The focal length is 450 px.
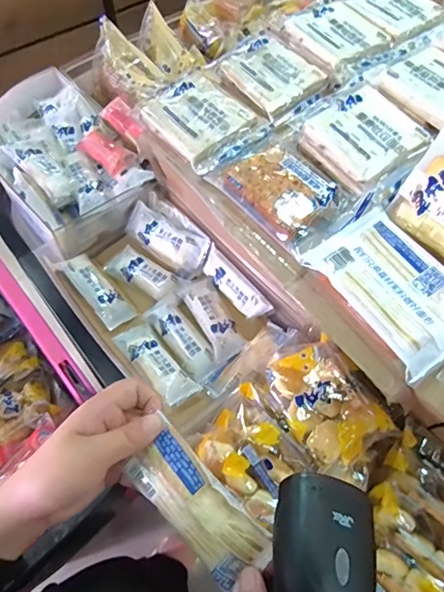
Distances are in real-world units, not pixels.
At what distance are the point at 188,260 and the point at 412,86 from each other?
33.6 cm

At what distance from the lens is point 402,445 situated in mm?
446

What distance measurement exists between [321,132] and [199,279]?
252 mm

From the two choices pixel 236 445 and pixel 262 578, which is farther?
pixel 236 445

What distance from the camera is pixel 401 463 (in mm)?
439

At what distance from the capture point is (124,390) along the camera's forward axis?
32.3cm

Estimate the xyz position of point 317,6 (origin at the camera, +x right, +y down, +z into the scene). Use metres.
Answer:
(0.127, -0.389, 0.603)

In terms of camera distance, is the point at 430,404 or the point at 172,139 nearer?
the point at 430,404

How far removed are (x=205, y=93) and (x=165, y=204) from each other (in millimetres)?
160

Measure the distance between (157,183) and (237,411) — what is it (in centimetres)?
34.5

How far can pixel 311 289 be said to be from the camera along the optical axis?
421 mm

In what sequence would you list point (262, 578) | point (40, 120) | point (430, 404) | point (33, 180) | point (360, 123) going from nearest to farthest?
1. point (262, 578)
2. point (430, 404)
3. point (360, 123)
4. point (33, 180)
5. point (40, 120)

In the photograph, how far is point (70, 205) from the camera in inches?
24.99

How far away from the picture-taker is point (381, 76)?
0.517 meters

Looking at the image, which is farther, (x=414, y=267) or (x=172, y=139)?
(x=172, y=139)

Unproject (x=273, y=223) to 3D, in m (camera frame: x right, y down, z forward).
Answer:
(0.052, -0.072, 0.452)

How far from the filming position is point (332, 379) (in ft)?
1.458

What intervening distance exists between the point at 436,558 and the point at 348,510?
200 mm

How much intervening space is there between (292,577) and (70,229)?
0.481 meters

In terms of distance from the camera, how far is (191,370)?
0.556 m

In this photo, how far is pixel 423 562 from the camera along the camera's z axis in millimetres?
397

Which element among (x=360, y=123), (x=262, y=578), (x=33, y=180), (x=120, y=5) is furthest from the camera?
(x=120, y=5)

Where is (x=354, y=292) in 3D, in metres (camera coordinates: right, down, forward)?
(0.117, -0.003, 0.395)
